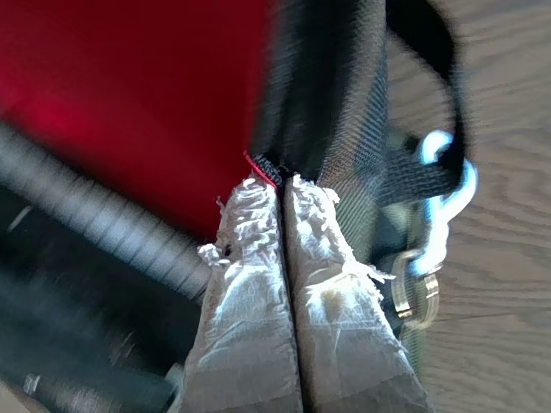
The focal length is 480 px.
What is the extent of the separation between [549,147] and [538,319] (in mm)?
121

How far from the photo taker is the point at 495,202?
0.903 feet

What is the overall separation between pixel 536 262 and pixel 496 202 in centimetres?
4.8

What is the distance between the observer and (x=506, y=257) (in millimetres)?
291

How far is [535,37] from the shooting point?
227mm

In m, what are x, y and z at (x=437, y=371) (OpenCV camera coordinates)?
(0.119, 0.123, 0.358)

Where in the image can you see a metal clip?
(439,203)

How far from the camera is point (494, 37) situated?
231mm

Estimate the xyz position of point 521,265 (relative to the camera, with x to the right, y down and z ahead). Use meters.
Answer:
(0.145, 0.035, 0.292)

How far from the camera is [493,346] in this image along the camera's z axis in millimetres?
332

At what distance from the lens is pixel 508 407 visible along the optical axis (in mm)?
360

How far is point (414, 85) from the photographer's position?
0.28 meters

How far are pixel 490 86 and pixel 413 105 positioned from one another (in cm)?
4.9

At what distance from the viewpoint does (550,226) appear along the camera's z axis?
274 mm
